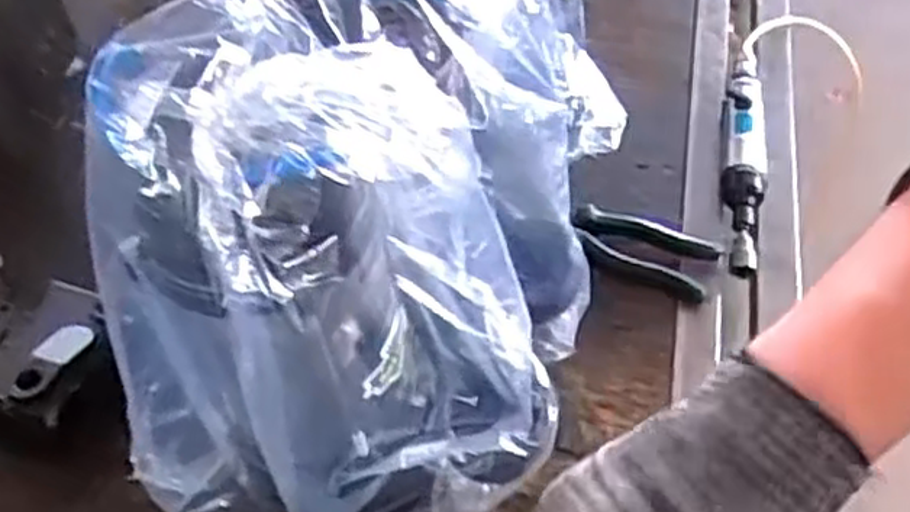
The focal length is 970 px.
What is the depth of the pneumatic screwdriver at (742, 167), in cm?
91.6
